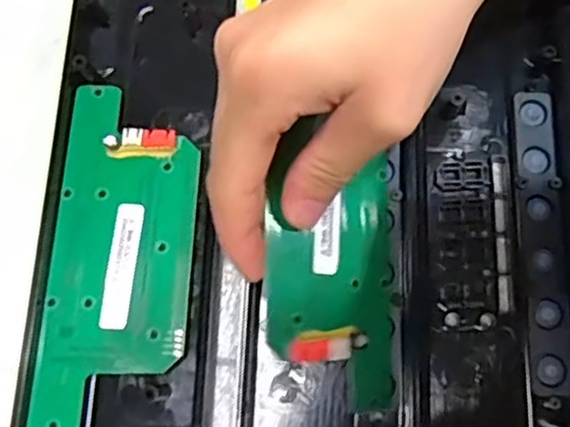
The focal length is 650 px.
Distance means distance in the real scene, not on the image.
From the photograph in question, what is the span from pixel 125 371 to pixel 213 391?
3.5 cm

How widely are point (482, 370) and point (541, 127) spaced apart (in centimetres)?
10.7

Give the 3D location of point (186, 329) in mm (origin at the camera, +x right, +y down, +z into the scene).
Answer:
(-37, 44, 270)

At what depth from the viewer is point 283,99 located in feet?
0.642

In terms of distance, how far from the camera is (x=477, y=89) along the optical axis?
0.281m

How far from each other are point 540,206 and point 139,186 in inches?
6.66

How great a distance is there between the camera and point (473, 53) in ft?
0.936

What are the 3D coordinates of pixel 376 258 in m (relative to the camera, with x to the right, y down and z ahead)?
(0.039, 0.018, 0.270)

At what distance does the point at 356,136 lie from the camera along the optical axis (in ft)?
0.693

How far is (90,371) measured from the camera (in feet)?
0.874

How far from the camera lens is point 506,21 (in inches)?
11.19

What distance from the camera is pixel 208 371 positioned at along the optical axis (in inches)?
10.80

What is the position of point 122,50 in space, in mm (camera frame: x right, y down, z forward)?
(-72, -75, 301)

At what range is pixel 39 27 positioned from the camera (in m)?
0.315

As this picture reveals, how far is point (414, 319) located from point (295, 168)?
0.281ft

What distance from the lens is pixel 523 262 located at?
0.266m

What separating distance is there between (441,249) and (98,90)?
16.2 centimetres

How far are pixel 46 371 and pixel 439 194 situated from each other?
169 millimetres
